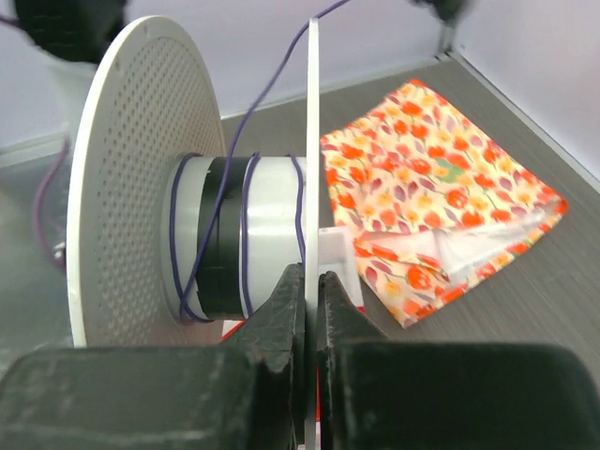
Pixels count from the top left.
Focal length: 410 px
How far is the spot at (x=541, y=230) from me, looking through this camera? It's about 0.600 m away.
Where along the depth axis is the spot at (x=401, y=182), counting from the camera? Looks like 0.656 m.
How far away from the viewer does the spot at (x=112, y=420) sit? Looks like 0.032 m.
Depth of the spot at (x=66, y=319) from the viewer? It's roughly 0.587 m from the lens.
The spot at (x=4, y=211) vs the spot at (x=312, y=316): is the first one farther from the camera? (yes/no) Yes.
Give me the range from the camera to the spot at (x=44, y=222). It's about 0.706 m away.
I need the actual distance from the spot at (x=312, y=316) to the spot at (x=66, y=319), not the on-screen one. Estimated: 0.597 m.
